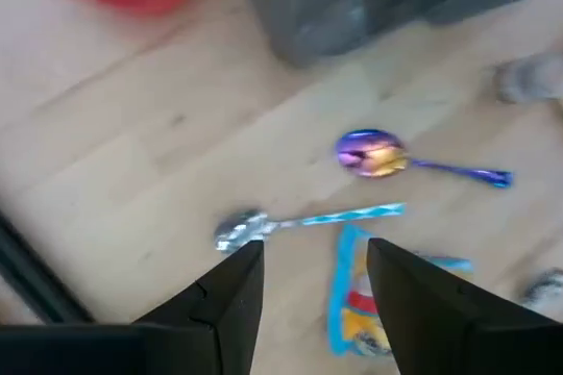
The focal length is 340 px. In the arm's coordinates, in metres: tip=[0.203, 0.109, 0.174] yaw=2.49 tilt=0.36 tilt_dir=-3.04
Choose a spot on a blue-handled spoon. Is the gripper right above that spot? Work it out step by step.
Blue-handled spoon: pixel (306, 221)
Where the gripper would land: (237, 191)
Offset right in the image ≈ 0.061 m
Offset up in the image ≈ -0.029 m
Image right, in the arm's axes = (cos(yaw), sin(yaw)) = (cos(2.49), sin(2.49)) = (-0.795, 0.606)
Image up, in the arm's axes = (-sin(yaw), cos(yaw)) = (-0.606, -0.795)
Move = offset right * image right + offset up * image up = 0.061 * (-0.795, 0.606) + (-0.029) * (-0.606, -0.795) = (-0.031, 0.060) m
Target = tip + move = (0.203, 0.109) + (-0.031, 0.060) = (0.172, 0.169) m
Distance to move = sqrt((-0.031)^2 + 0.060^2) = 0.068 m
Lined up (within 0.02 m)? 0.068 >= 0.02, so no
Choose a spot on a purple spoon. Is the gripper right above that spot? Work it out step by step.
Purple spoon: pixel (415, 163)
Where the gripper would land: (237, 191)
Offset right in the image ≈ 0.171 m
Offset up in the image ≈ 0.022 m
Image right, in the arm's axes = (cos(yaw), sin(yaw)) = (cos(2.49), sin(2.49)) = (-0.795, 0.606)
Image up, in the arm's axes = (-sin(yaw), cos(yaw)) = (-0.606, -0.795)
Move = offset right * image right + offset up * image up = 0.171 * (-0.795, 0.606) + 0.022 * (-0.606, -0.795) = (-0.149, 0.086) m
Target = tip + move = (0.203, 0.109) + (-0.149, 0.086) = (0.054, 0.195) m
Distance to move = sqrt((-0.149)^2 + 0.086^2) = 0.172 m
Lined up (within 0.02 m)? 0.172 >= 0.02, so no
